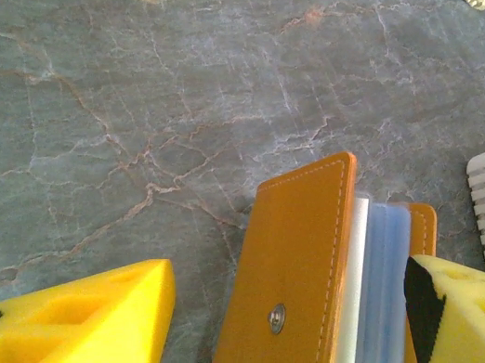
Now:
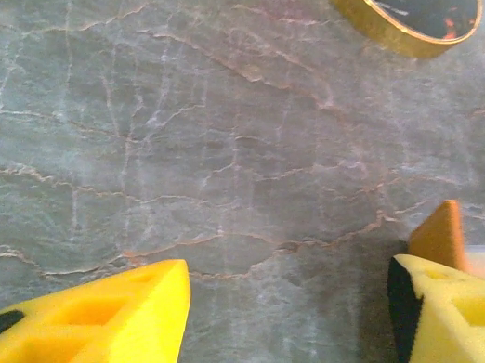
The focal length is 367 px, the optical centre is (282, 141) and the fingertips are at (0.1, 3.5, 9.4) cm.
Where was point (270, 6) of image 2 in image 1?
out of view
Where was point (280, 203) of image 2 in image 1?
out of view
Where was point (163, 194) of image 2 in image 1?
out of view
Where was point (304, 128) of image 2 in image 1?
[8, 117]
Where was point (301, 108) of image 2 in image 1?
[0, 91]
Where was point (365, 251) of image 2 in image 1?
[131, 241]
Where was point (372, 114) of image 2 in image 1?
[124, 68]
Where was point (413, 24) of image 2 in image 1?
out of view
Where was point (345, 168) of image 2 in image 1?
[85, 149]
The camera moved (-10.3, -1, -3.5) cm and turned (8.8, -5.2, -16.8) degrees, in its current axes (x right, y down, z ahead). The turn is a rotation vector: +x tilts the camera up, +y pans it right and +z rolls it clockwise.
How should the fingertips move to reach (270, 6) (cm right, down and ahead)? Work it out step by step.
Same point in image 1: out of view, so can't triangulate
Estimated depth ≈ 20.6 cm
Right of the camera = (x − centre x) × depth ÷ focal length = (270 − 282) × 20.6 ÷ 367 = -0.7 cm
Down from the camera = (y − centre y) × depth ÷ focal length = (6 − 141) × 20.6 ÷ 367 = -7.6 cm
Offset = (right, down, depth) − fingertips = (-0.7, -7.6, 20.6) − (0.1, 3.5, 9.4) = (-0.8, -11.1, 11.2) cm
Between the fingers? no
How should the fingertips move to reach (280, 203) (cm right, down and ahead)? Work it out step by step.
Same point in image 1: out of view, so can't triangulate
Estimated depth ≈ 16.9 cm
Right of the camera = (x − centre x) × depth ÷ focal length = (280 − 282) × 16.9 ÷ 367 = -0.1 cm
Down from the camera = (y − centre y) × depth ÷ focal length = (203 − 141) × 16.9 ÷ 367 = 2.9 cm
Offset = (right, down, depth) − fingertips = (-0.1, 2.9, 16.9) − (0.1, 3.5, 9.4) = (-0.2, -0.6, 7.5) cm
Between the fingers? no
